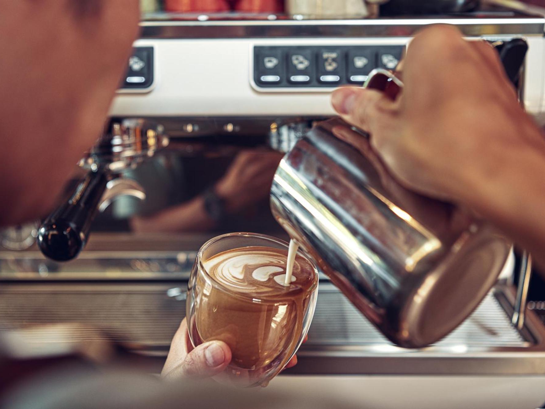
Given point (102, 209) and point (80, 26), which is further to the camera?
point (102, 209)

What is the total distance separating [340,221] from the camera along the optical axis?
1.59 ft

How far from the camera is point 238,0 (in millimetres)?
880

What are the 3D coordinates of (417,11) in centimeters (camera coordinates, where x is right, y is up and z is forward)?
(19, 25, 83)

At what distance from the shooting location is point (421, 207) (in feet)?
1.44

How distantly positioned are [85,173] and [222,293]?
417mm

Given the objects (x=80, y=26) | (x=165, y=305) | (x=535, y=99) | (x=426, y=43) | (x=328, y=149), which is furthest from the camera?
(x=165, y=305)

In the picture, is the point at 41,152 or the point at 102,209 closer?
the point at 41,152

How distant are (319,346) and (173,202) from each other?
37cm

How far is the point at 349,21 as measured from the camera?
77 cm

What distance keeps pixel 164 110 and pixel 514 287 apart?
0.61 meters

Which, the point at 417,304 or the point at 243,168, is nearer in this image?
the point at 417,304

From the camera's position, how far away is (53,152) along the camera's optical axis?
28cm

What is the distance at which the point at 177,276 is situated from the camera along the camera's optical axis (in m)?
1.01

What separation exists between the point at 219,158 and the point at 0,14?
77 cm

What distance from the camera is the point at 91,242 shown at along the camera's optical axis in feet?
3.52

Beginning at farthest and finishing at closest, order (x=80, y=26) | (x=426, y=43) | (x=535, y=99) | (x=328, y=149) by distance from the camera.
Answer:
1. (x=535, y=99)
2. (x=328, y=149)
3. (x=426, y=43)
4. (x=80, y=26)

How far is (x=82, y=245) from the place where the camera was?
652mm

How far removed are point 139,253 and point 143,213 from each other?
0.22 ft

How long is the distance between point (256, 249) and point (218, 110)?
23cm

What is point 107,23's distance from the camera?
0.93 ft

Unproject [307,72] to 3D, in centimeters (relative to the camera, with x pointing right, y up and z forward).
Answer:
(4, 16, 77)

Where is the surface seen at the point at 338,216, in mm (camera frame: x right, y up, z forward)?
(51, -9, 486)
